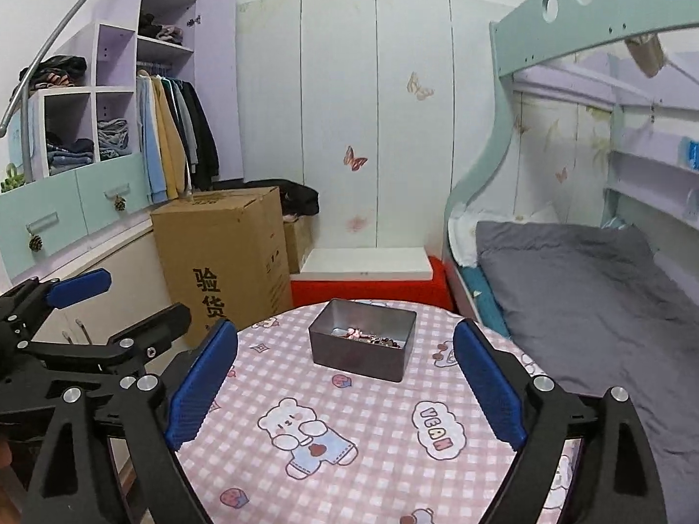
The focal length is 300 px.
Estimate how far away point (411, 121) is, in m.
1.428
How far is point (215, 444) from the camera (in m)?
0.287
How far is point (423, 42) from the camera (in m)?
1.265
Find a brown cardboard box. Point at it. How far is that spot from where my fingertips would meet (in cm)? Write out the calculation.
Where the fingertips would meet: at (346, 324), depth ≈ 12.9 cm
Brown cardboard box: at (300, 230), depth ≈ 145.5 cm
Forward = object depth − fingertip depth = 145.5 − 12.9 = 132.6 cm
Right of the fingertips ≈ -21.1 cm
Down from the fingertips ≈ -8.9 cm
Straight-line distance = √(forward² + right² + down²) = √(132.6² + (-21.1)² + (-8.9)²) = 134.6 cm
